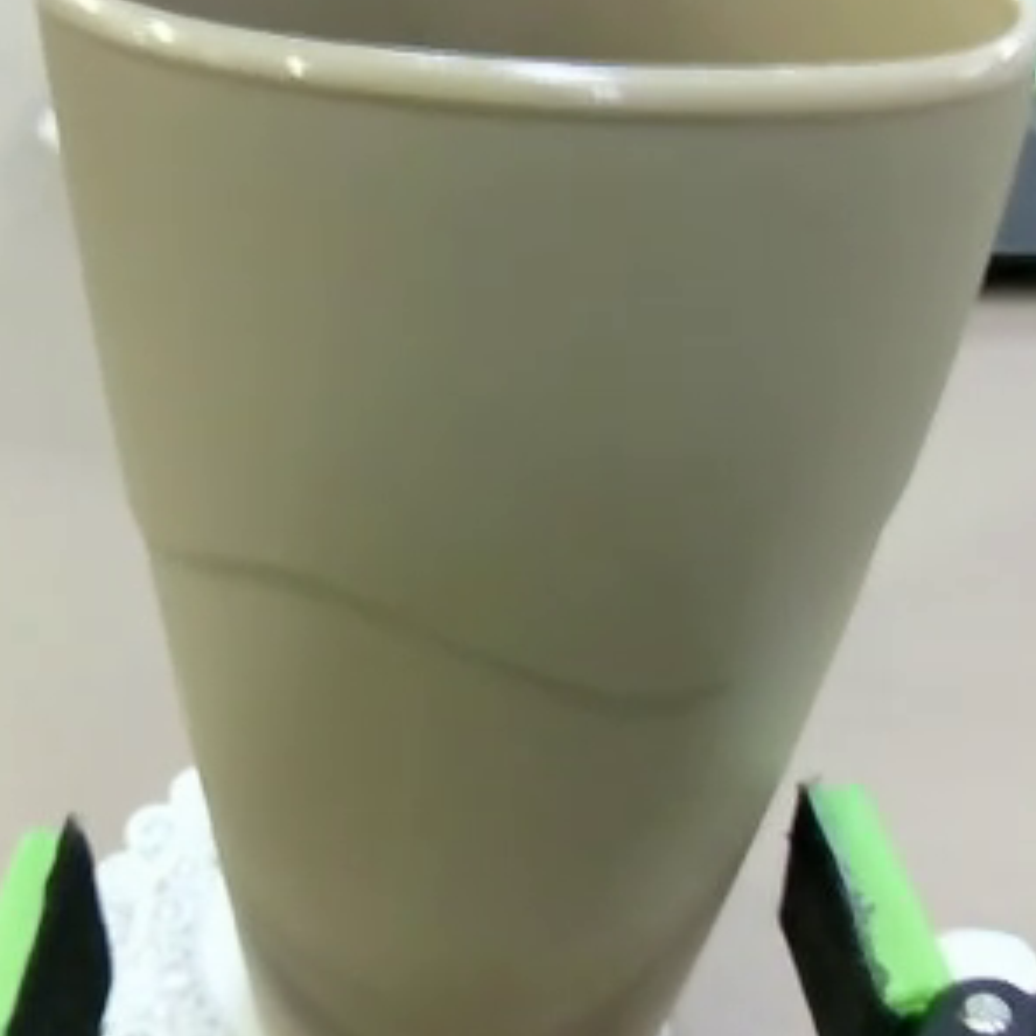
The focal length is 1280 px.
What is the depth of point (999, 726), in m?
0.231
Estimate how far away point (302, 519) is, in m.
0.094
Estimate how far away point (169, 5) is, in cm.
12.0
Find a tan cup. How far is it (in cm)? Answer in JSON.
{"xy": [537, 208], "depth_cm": 7.4}
